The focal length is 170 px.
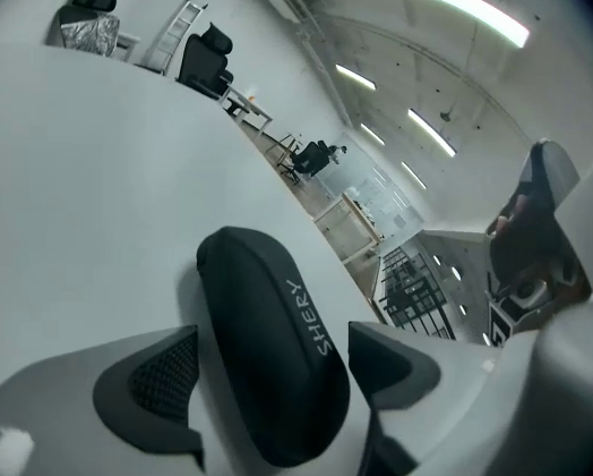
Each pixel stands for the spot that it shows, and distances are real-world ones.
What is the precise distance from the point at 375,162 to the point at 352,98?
2.44m

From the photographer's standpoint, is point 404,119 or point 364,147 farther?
point 364,147

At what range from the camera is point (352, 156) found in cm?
595.8

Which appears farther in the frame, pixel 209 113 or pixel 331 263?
pixel 209 113

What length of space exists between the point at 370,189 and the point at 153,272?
6.55 metres

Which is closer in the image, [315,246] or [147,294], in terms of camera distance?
[147,294]

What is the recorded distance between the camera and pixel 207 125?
35.9 centimetres

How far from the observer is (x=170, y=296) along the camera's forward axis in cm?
10.1

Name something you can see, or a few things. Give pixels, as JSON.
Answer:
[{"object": "case", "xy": [272, 343]}]

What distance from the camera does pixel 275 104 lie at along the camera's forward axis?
449.2 cm

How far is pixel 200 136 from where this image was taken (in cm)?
29.5

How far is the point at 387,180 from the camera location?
5.70m

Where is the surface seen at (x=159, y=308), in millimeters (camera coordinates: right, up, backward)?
(-93, -48, -89)

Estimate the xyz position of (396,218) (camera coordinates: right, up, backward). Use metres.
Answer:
(3.512, 0.708, -5.616)

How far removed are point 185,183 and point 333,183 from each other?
20.635 ft

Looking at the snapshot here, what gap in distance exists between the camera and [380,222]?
18.836ft

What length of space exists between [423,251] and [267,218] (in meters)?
7.06

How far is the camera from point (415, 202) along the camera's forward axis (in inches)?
215.98
